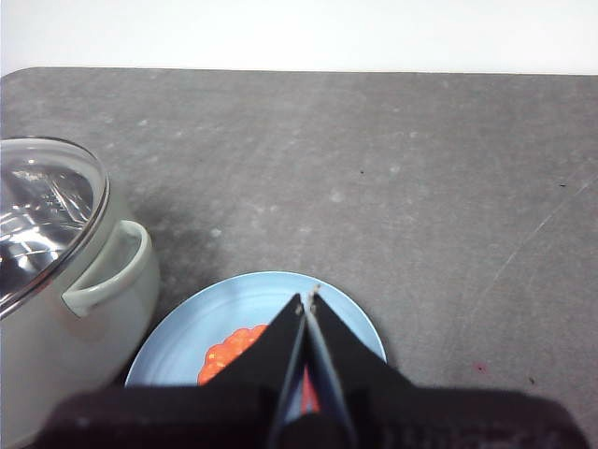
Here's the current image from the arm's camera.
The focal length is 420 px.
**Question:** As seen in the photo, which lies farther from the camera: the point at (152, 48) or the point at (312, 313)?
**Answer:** point at (152, 48)

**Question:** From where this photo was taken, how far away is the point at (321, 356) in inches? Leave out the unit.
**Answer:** 3.7

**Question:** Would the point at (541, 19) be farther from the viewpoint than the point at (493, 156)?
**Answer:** Yes

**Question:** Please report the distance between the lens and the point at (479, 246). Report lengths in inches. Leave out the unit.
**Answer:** 16.5

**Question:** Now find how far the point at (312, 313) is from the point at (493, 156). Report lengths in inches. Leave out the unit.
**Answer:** 19.0

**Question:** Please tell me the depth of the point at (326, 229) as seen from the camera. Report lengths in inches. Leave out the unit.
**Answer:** 18.2

